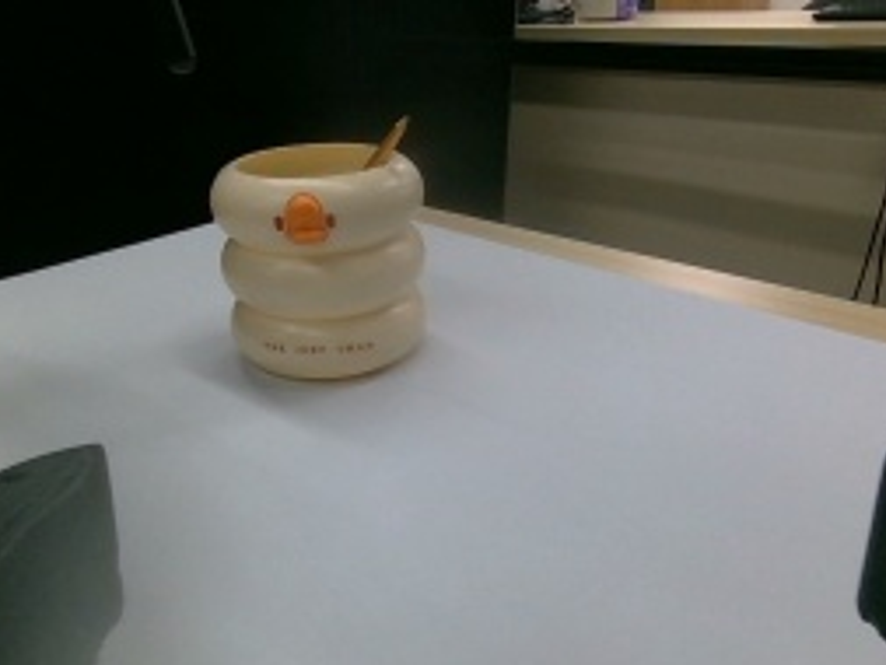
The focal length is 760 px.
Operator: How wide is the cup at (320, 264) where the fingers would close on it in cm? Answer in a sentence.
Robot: I'd estimate 9.6 cm.
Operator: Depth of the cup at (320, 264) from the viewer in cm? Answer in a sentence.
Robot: It's 34.4 cm away.
